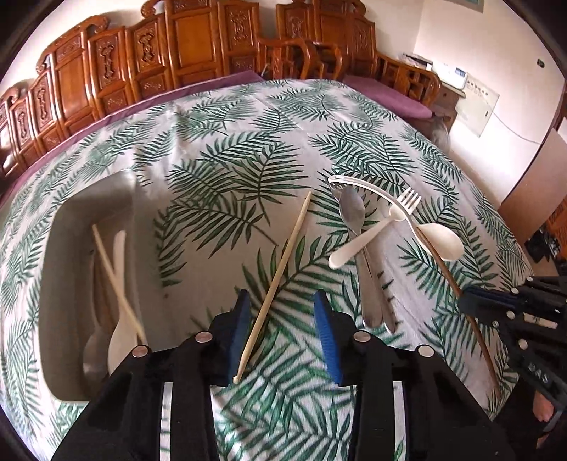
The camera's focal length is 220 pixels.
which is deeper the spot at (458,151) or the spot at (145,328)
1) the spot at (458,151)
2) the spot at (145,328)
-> 1
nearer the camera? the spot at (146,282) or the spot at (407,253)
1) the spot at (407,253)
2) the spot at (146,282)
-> 2
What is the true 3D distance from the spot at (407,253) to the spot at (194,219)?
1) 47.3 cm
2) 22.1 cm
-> 2
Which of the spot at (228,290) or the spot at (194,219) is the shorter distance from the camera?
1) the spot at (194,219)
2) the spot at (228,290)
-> 2
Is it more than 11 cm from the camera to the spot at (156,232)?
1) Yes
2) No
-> 1
